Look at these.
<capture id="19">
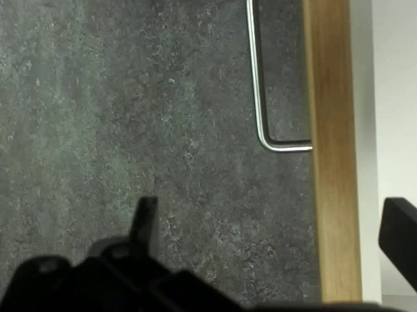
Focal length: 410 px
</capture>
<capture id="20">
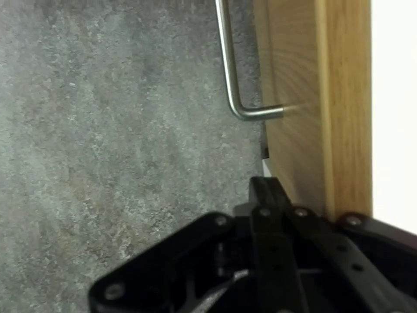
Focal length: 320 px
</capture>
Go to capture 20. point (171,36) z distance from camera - 0.907 m
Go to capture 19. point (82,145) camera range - 1.139 m
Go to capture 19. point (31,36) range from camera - 1.096 m
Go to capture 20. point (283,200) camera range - 0.140 m
